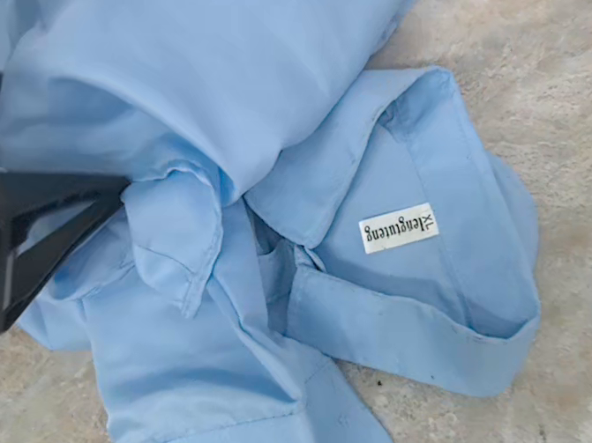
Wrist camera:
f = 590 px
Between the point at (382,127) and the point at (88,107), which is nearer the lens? point at (88,107)
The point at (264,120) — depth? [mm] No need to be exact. 266
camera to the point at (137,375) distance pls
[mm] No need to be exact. 274
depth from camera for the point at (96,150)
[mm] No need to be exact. 265
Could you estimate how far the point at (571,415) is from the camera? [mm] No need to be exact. 265
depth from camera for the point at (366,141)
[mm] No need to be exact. 293
